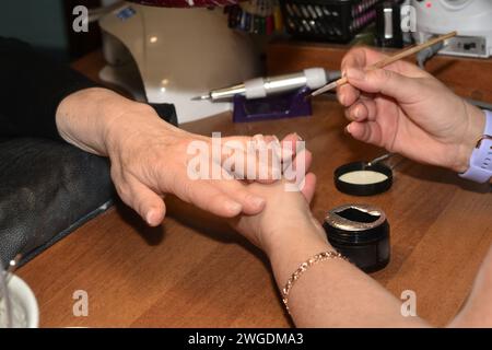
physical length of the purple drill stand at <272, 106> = 8.8 cm
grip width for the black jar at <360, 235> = 5.3 cm
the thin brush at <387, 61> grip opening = 0.7 cm
